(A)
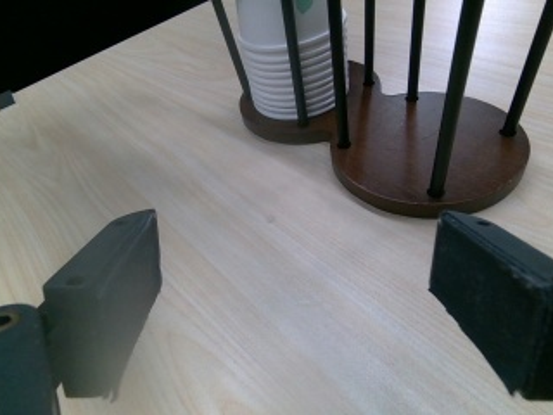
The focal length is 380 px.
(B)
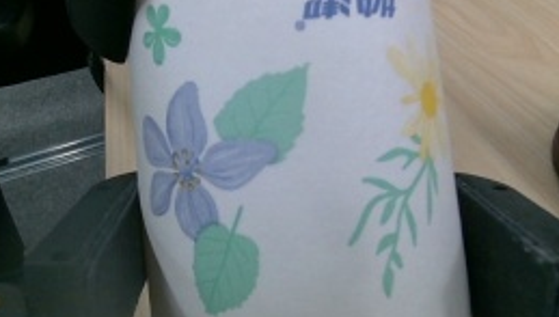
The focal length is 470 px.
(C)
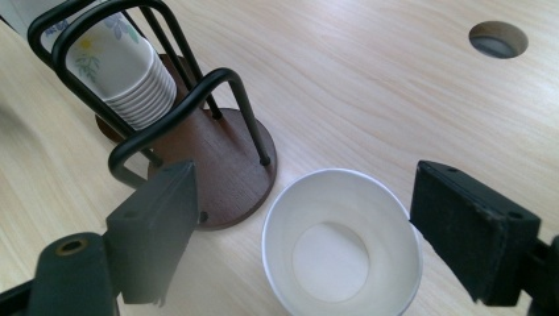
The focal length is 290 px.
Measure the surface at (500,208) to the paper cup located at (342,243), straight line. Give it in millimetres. 147 mm
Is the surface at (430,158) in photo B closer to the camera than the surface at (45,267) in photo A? yes
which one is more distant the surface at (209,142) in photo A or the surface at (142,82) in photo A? the surface at (142,82) in photo A
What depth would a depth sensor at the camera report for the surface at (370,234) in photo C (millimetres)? 190 mm
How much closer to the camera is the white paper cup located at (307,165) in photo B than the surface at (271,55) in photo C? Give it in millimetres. 232 mm
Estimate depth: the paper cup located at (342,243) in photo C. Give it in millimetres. 204 mm
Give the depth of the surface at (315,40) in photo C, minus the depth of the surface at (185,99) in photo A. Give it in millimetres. -47 mm
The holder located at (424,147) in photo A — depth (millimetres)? 220 mm
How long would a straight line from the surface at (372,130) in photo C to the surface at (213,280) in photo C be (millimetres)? 170 mm
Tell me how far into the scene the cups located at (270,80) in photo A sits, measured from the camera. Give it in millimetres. 244 mm
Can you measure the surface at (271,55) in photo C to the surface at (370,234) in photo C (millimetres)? 195 mm
